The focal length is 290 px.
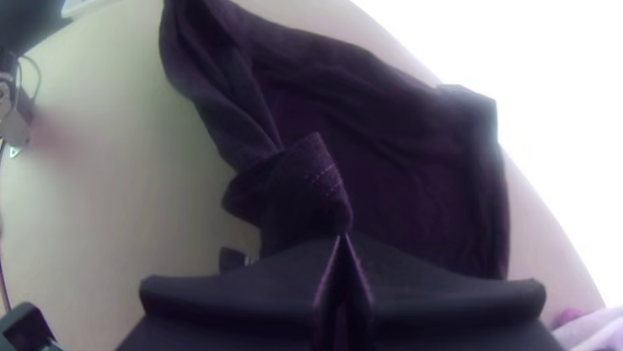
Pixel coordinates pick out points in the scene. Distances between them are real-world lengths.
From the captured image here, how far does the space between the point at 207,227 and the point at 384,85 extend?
0.277 m

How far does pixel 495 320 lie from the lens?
0.116ft

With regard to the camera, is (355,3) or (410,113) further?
(355,3)

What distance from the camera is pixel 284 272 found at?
6.0cm

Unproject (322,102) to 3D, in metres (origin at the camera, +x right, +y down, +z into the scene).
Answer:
(0.013, -0.091, 0.356)

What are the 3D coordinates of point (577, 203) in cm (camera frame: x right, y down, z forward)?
(49.5, 6.2, 37.3)

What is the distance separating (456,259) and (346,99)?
0.772ft

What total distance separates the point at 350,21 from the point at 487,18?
12.53 inches

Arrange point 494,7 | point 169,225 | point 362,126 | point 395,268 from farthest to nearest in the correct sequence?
point 494,7, point 362,126, point 169,225, point 395,268

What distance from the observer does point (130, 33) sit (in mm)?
406

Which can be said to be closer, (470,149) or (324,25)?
(470,149)

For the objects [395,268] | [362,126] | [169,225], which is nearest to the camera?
[395,268]

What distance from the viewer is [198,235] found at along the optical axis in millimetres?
278

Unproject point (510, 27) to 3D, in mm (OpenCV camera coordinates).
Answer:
(414, -315, 447)

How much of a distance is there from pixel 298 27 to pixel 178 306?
0.497 metres

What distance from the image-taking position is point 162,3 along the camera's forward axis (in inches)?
17.93

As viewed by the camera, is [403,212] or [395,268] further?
[403,212]

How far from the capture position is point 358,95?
0.356m

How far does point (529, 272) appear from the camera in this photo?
299 millimetres

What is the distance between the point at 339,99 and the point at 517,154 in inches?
12.54

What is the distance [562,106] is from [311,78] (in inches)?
20.73

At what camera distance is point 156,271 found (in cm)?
25.3

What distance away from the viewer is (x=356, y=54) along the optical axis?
1.227ft
